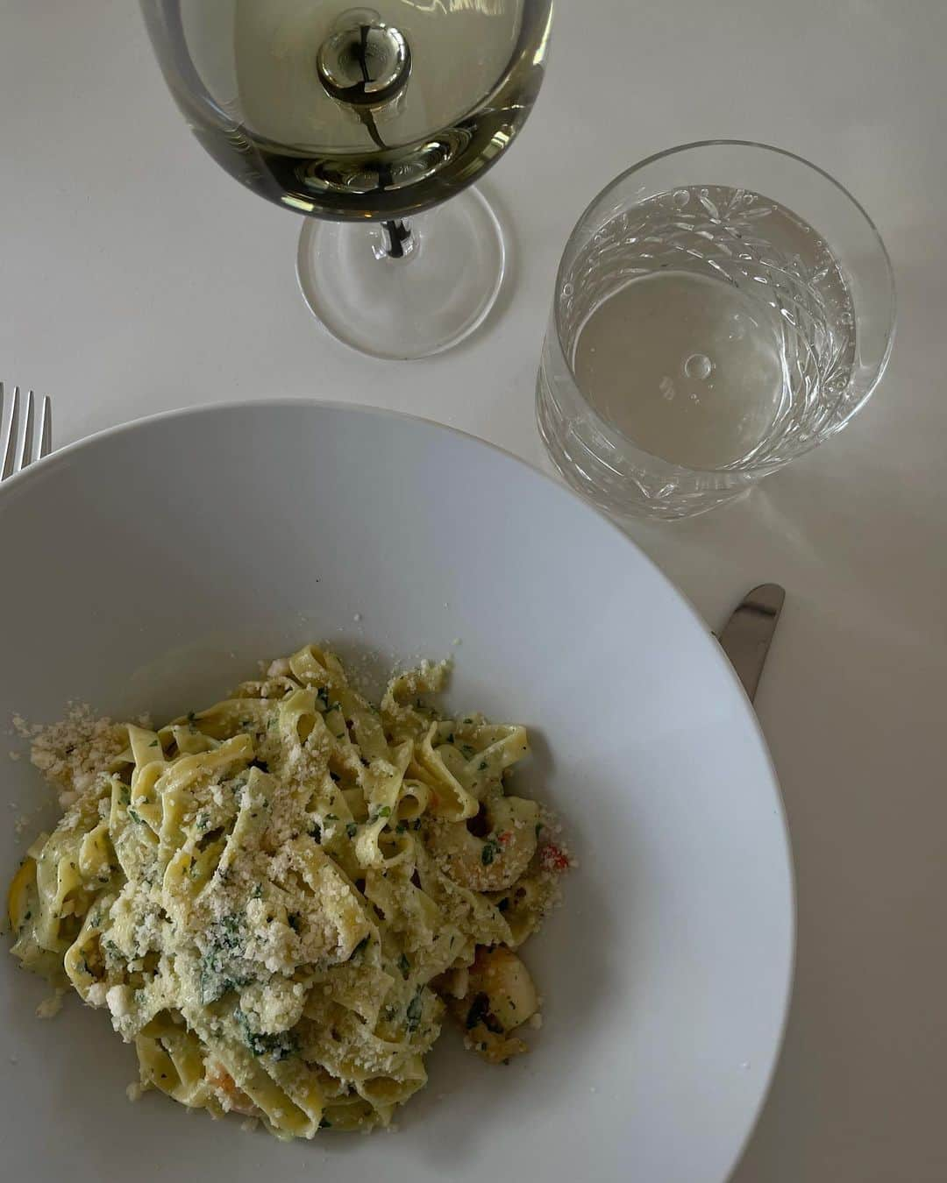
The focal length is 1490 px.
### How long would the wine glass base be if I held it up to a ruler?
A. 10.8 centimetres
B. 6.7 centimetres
B. 6.7 centimetres

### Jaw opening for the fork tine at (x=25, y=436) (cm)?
0.4 centimetres

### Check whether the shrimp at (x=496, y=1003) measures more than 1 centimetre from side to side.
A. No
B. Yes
B. Yes

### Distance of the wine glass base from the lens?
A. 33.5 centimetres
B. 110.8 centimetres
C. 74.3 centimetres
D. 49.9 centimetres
D. 49.9 centimetres

